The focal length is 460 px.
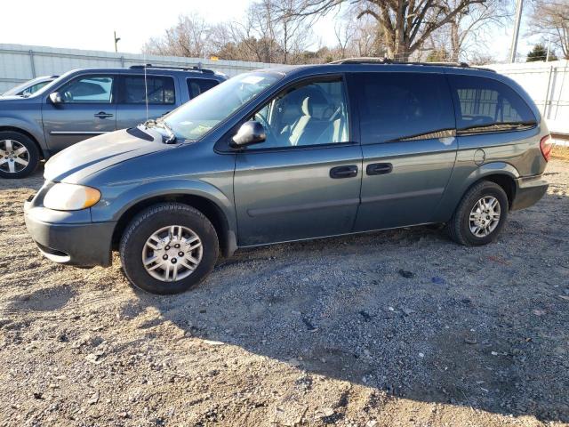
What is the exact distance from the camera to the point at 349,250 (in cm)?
478

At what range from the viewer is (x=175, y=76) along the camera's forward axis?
8211 millimetres

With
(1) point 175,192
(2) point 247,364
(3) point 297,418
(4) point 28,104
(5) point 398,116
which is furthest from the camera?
(4) point 28,104

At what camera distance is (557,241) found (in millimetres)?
5262

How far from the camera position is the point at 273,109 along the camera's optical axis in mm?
3930

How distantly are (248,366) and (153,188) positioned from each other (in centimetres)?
149

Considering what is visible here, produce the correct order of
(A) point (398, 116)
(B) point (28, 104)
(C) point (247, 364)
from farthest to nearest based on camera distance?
(B) point (28, 104) > (A) point (398, 116) > (C) point (247, 364)

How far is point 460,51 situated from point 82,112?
3053 cm

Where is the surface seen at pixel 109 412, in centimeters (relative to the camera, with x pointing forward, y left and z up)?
(243, 92, -105)

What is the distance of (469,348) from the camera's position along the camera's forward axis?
10.3 feet

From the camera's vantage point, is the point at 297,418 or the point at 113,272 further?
the point at 113,272

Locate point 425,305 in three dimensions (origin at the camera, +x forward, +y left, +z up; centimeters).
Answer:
(366, -112, -73)

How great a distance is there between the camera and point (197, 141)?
3.66 m

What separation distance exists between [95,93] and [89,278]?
5063 mm

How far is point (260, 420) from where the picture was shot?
2422mm

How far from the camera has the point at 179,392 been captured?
2.60m

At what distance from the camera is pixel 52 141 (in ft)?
25.4

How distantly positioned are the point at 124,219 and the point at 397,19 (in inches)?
1061

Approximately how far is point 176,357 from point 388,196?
2.40 m

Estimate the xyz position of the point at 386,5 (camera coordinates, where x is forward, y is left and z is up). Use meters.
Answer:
(26.77, -5.92, 12.07)

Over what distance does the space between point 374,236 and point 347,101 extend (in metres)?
1.75

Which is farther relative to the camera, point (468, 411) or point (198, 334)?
point (198, 334)

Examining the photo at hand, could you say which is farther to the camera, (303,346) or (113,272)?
(113,272)
